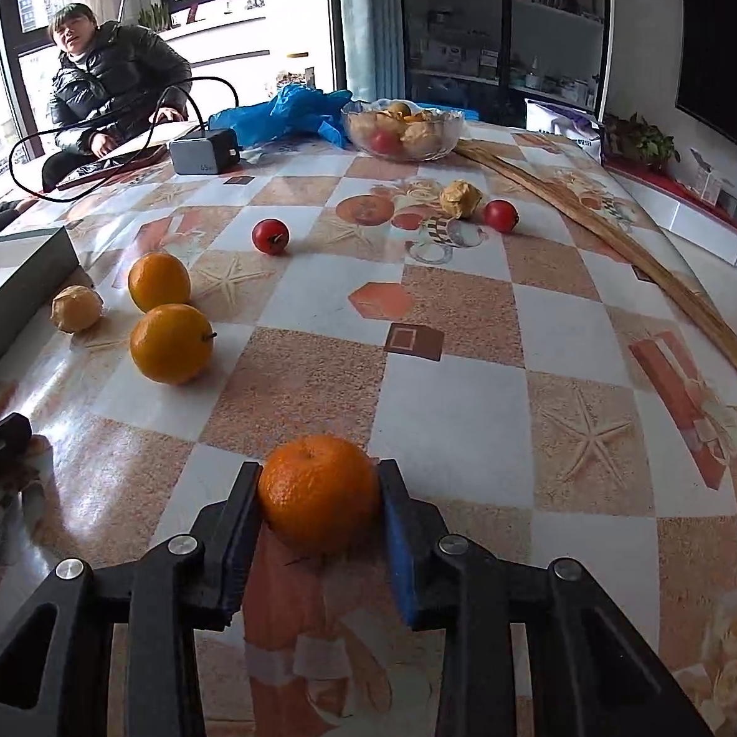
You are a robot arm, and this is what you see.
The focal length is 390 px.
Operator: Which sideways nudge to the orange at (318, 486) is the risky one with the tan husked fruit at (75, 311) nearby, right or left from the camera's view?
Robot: Left
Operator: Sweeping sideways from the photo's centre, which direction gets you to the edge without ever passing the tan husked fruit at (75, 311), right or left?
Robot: Right
